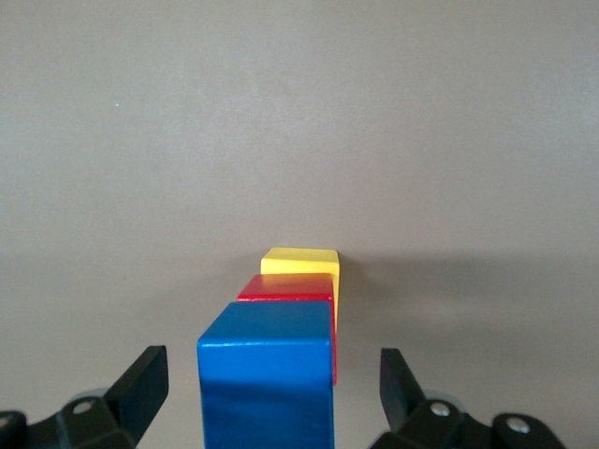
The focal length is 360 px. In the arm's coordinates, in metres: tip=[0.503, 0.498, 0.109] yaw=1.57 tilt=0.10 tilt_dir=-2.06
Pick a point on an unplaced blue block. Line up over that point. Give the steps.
Unplaced blue block: pixel (265, 351)
Spot straight below the gripper: (278, 357)
Gap right in the image ≈ 0.001 m
Gap up in the image ≈ 0.018 m
Image right, in the arm's axes = (cos(yaw), sin(yaw)) = (cos(1.57), sin(1.57)) = (0.001, 1.000)
Image up, in the arm's axes = (-sin(yaw), cos(yaw)) = (-1.000, 0.001)
Move = gap right × image right + gap up × image up = 0.001 × (0.001, 1.000) + 0.018 × (-1.000, 0.001) = (-0.018, 0.001) m
New position = tip + move = (0.503, 0.498) + (-0.018, 0.001) = (0.485, 0.499) m
Distance to move = √((-0.018)² + 0.001²) = 0.018 m
Lined up before the move (within 0.02 m)? 0.018 < 0.02, so yes
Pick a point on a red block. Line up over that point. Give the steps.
Red block: pixel (298, 285)
Spot straight below the gripper: (278, 357)
Gap right in the image ≈ 0.007 m
Gap up in the image ≈ 0.026 m
Image right, in the arm's axes = (cos(yaw), sin(yaw)) = (cos(1.57), sin(1.57)) = (0.001, 1.000)
Image up, in the arm's axes = (-sin(yaw), cos(yaw)) = (-1.000, 0.001)
Move = gap right × image right + gap up × image up = 0.007 × (0.001, 1.000) + 0.026 × (-1.000, 0.001) = (-0.026, 0.007) m
New position = tip + move = (0.503, 0.498) + (-0.026, 0.007) = (0.477, 0.505) m
Distance to move = √((-0.026)² + 0.007²) = 0.027 m
Lined up before the move (within 0.02 m)? 0.027 ≥ 0.02, so no
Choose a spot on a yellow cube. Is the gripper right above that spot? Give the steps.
Yellow cube: pixel (279, 261)
Spot straight below the gripper: (278, 357)
Gap right in the image ≈ -0.008 m
Gap up in the image ≈ 0.034 m
Image right, in the arm's axes = (cos(yaw), sin(yaw)) = (cos(1.57), sin(1.57)) = (0.001, 1.000)
Image up, in the arm's axes = (-sin(yaw), cos(yaw)) = (-1.000, 0.001)
Move = gap right × image right + gap up × image up = -0.008 × (0.001, 1.000) + 0.034 × (-1.000, 0.001) = (-0.034, -0.008) m
New position = tip + move = (0.503, 0.498) + (-0.034, -0.008) = (0.469, 0.490) m
Distance to move = √((-0.034)² + (-0.008)²) = 0.035 m
Lined up (within 0.02 m)? 0.035 ≥ 0.02, so no
